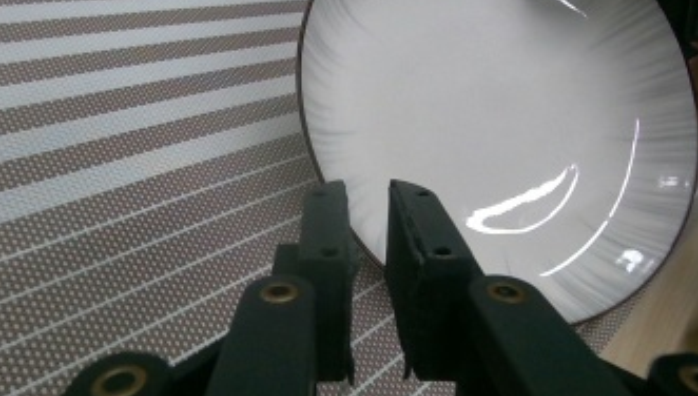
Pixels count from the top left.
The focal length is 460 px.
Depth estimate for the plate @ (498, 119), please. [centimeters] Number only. 20.7
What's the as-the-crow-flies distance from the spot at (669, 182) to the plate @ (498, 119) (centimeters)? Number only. 7.7
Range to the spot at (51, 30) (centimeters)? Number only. 18.2
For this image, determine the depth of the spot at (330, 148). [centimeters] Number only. 17.3
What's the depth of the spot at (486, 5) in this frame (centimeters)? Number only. 21.0
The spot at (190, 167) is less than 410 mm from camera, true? yes
